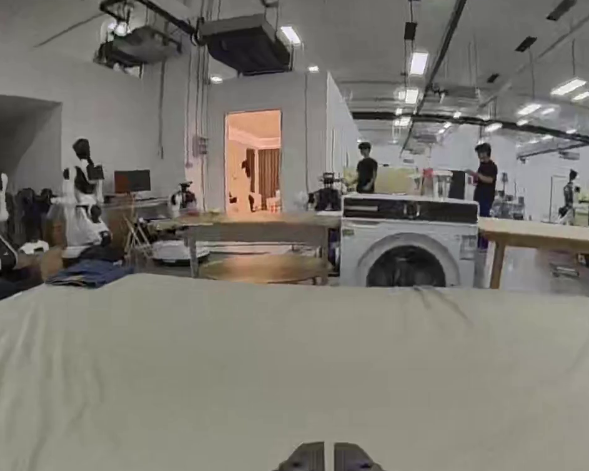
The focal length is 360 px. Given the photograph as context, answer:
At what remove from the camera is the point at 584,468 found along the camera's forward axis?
258 millimetres

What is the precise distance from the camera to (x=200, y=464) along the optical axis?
340 mm

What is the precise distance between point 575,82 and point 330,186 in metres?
6.427

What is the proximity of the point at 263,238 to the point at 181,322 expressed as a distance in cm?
97.9

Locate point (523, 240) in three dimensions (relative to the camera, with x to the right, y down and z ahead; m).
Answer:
(0.940, -0.009, 1.271)

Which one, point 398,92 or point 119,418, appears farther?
point 398,92

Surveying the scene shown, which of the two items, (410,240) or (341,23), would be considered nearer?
(410,240)

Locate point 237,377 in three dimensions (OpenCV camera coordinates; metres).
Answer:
(-0.096, 0.228, 0.543)

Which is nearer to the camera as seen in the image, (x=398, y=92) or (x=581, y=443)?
(x=581, y=443)

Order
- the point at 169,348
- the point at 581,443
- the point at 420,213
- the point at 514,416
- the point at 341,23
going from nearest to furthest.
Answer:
the point at 581,443 → the point at 514,416 → the point at 169,348 → the point at 420,213 → the point at 341,23

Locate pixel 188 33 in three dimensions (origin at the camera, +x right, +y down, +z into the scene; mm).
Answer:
(-1816, -3455, 5335)

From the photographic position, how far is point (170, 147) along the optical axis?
20.203 ft

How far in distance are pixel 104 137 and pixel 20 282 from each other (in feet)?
11.399

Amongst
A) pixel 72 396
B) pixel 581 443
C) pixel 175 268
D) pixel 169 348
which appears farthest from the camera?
pixel 175 268

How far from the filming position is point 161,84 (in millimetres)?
6050

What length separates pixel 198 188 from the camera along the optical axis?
21.765ft

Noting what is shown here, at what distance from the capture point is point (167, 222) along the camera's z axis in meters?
1.782

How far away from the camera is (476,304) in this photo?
2.881 ft

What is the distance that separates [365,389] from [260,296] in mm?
560

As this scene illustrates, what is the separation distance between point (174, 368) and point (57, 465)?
277 millimetres

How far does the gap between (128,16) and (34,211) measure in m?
3.270

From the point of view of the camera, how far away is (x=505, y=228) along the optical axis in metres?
1.396

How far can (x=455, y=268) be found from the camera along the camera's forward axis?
1395 millimetres
